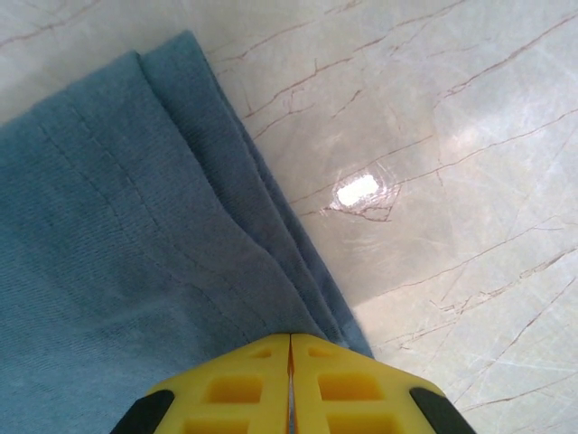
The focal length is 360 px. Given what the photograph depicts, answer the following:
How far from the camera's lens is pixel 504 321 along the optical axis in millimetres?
115

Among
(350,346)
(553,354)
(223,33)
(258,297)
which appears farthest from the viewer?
(553,354)

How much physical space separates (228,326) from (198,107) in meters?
0.052

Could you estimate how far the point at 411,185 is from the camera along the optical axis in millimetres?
83

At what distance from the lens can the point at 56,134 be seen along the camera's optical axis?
60 millimetres

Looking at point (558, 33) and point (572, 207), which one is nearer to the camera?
point (558, 33)

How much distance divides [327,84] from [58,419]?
110 mm

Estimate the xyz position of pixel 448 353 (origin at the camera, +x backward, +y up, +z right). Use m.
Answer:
(-0.117, -0.045, 0.055)

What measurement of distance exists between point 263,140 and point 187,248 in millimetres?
27

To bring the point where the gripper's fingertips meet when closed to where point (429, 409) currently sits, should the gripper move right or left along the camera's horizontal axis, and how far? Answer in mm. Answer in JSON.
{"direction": "right", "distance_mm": 22}

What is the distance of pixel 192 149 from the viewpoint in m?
0.067

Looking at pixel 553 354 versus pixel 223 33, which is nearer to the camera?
pixel 223 33

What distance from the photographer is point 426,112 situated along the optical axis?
0.075m

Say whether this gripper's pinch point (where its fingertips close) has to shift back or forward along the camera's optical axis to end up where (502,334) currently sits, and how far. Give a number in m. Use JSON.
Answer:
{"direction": "forward", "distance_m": 0.025}

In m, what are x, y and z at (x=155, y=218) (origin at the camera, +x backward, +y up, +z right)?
(-0.069, 0.000, -0.025)

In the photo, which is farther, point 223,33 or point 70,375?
point 70,375

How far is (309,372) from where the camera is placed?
0.227 ft

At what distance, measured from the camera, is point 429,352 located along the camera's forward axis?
115mm

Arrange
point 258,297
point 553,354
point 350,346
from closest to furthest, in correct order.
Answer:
point 258,297, point 350,346, point 553,354

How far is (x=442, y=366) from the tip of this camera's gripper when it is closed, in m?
0.061

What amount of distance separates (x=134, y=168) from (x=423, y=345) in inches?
3.92

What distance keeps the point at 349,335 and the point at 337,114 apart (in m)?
0.063

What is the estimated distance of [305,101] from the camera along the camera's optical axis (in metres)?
0.069

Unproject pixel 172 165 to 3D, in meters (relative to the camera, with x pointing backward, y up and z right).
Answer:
(-0.066, 0.010, -0.021)

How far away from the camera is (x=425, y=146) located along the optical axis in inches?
3.10

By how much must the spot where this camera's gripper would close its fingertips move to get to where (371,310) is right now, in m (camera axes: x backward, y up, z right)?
(-0.008, 0.009, 0.023)

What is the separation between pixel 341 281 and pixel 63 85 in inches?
2.90
